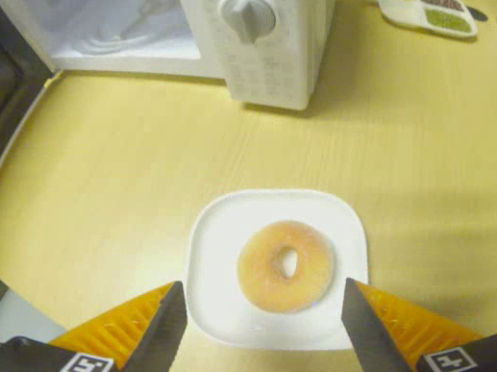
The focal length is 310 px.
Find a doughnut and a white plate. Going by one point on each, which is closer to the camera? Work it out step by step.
Doughnut: pixel (282, 295), depth ~ 18.9 cm
White plate: pixel (243, 210), depth ~ 24.9 cm
Comparison: 18.9 < 24.9
Closer to the camera: doughnut
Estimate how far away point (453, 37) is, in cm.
33.7
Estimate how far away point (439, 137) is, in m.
0.26
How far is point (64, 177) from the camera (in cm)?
30.3
